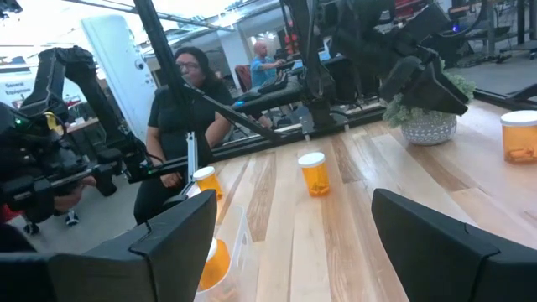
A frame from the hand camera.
Measure the sideways offset of the white cap at pixel (312, 159) from the jaws.
Options: right by 5.9 cm | left by 5.9 cm
right by 5.9 cm

Depth estimate for the white cap at pixel (312, 159), please.
Options: 127.6 cm | 75.9 cm | 26.8 cm | 45.1 cm
45.1 cm

